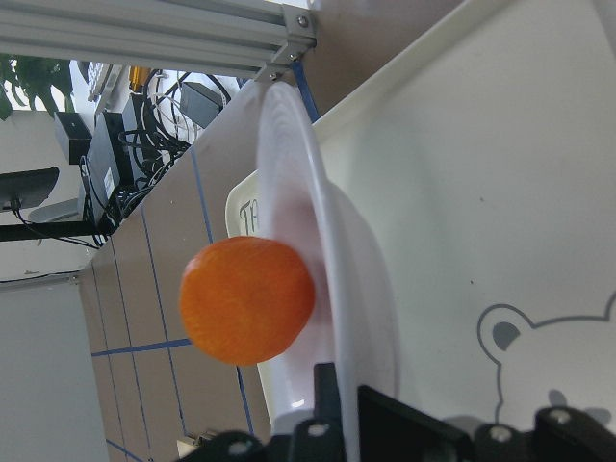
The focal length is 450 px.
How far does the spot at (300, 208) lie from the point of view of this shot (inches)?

Around 8.6 inches.

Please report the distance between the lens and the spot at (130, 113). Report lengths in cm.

Around 86.2 centimeters.

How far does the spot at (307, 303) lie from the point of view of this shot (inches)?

Around 8.8 inches.

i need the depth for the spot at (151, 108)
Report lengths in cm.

Around 77.4 centimeters.

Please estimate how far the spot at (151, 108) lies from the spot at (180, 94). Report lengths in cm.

Around 12.8 centimeters.

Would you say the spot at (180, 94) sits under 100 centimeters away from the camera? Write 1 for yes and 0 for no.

1

